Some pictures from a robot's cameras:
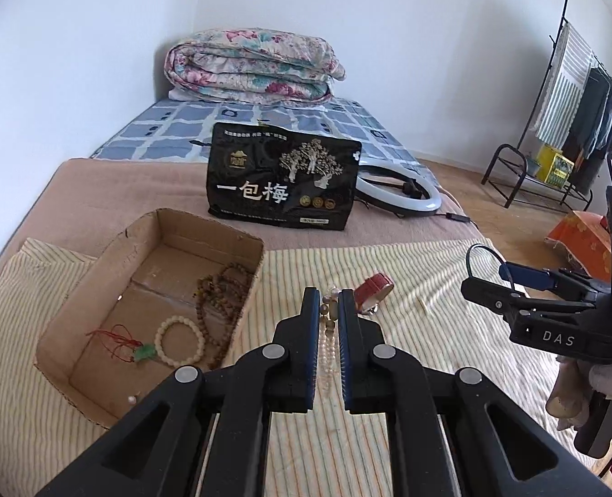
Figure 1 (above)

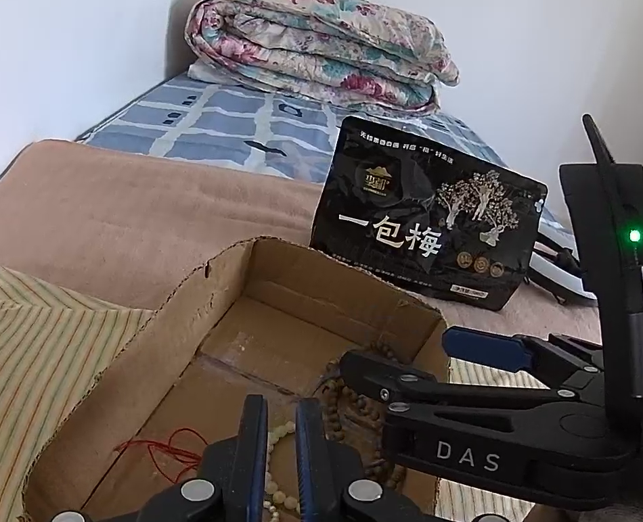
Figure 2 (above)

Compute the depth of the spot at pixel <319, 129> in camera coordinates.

about 85.2 cm

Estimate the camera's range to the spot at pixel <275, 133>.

about 75.6 cm

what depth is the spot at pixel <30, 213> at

about 36.3 cm

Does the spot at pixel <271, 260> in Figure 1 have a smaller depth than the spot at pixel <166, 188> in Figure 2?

yes

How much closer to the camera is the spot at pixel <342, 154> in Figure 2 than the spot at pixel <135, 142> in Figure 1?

23.7 cm

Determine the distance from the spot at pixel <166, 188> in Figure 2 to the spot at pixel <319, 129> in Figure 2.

about 46.1 cm

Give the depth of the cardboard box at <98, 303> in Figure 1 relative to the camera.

about 24.9 cm

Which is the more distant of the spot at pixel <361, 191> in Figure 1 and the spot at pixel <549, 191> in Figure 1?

the spot at pixel <549, 191> in Figure 1

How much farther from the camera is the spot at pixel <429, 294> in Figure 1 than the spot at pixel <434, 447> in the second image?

27.4 cm

